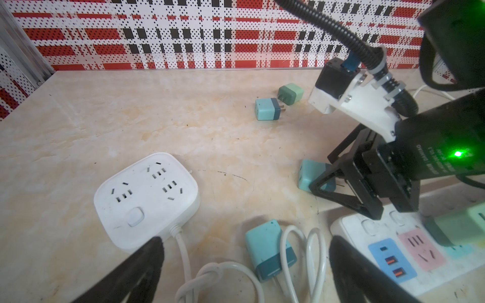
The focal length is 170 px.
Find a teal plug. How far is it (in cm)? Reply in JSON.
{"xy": [290, 93], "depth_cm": 37.4}
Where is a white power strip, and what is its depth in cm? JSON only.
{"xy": [147, 199], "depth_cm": 19.4}
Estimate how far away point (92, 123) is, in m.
0.307
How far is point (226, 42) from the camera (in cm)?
48.9
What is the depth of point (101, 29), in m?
0.409
